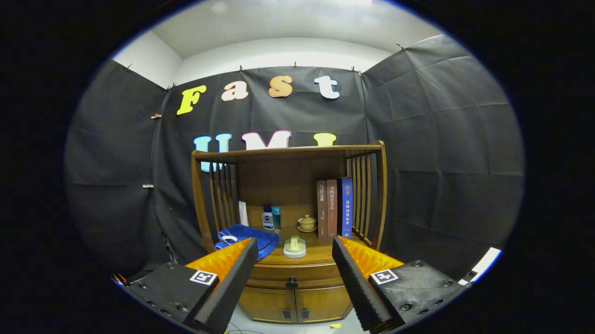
Query: Point to the countertop.
Result: column 317, row 253
Query: Where in the image do you see the blue cloth, and how far from the camera (in m)?
Result: column 246, row 233, 0.49 m
